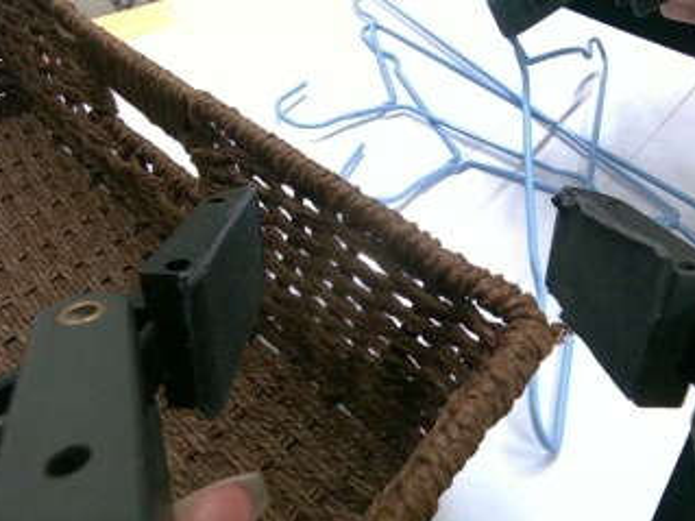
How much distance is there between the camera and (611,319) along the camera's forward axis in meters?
0.087

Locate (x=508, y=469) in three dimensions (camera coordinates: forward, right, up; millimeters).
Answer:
(206, 72, -93)

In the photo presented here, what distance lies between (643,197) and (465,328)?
278 millimetres

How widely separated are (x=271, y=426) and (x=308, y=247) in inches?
3.48

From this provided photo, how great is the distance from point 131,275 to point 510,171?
0.839 feet

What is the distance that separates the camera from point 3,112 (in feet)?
1.105

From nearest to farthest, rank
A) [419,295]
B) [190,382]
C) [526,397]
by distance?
[190,382] → [419,295] → [526,397]

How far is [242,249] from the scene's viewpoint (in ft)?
0.326

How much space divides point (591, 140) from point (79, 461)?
409mm

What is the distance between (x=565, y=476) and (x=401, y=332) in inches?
4.73

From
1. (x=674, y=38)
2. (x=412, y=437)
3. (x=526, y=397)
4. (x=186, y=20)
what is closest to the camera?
(x=412, y=437)

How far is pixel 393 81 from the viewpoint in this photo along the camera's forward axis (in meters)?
0.411

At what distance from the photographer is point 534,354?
107 millimetres

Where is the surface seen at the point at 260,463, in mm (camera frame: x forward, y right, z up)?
(199, -36, -85)

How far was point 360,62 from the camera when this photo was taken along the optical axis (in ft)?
1.406

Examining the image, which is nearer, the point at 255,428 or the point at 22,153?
the point at 255,428

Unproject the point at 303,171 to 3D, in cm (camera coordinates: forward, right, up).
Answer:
(15.2, -1.4, 2.8)

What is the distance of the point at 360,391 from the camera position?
19.9 cm

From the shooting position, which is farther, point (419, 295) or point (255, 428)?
point (255, 428)

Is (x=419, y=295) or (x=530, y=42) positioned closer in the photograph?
(x=419, y=295)

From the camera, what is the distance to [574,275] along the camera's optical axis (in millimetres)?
99

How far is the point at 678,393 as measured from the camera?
0.258ft

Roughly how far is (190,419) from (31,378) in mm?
160
